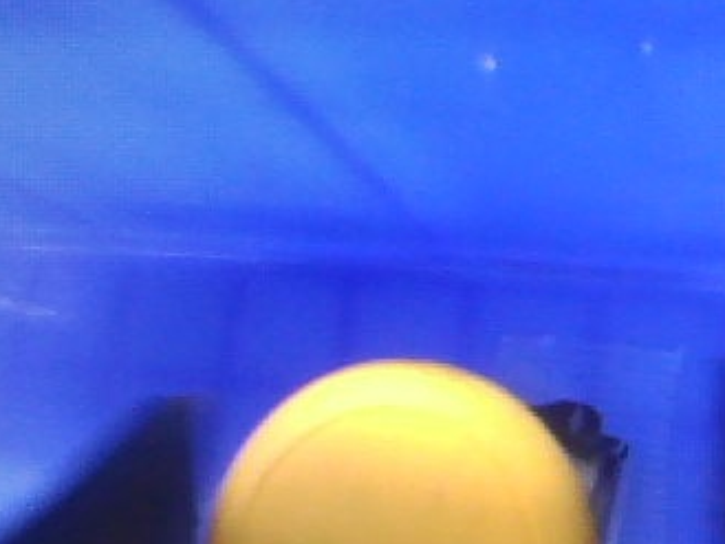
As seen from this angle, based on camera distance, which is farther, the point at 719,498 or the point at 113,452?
the point at 719,498

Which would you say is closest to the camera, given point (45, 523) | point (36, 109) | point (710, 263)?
point (45, 523)

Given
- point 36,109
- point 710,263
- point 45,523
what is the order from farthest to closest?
point 710,263 → point 36,109 → point 45,523

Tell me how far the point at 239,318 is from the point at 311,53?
0.298 feet

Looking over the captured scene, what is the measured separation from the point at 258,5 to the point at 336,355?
9.4 cm

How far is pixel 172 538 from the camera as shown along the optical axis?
103 mm

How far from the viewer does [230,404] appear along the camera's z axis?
0.608 ft

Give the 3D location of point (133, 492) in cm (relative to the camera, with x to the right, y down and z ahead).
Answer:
(-1.9, 1.8, 9.6)

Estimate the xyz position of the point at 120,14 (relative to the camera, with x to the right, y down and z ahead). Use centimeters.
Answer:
(-2.3, -2.4, 10.3)

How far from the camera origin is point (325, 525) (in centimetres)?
9.5

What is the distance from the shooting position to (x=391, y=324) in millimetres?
180

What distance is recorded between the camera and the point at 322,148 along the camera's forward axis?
134 mm

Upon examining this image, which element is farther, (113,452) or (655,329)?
(655,329)

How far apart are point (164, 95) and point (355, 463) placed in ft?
0.164

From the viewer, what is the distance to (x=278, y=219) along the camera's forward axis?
0.571 feet

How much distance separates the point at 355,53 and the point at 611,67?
0.025 metres

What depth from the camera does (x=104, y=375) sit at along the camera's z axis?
0.195 metres

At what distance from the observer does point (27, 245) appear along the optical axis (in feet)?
0.682

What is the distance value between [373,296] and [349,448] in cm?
8.6

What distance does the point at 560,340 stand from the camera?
0.553 ft

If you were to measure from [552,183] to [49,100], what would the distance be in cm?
6.2

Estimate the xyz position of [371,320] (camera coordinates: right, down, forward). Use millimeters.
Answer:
(2, 8, 181)

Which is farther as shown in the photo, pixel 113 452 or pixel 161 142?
pixel 161 142
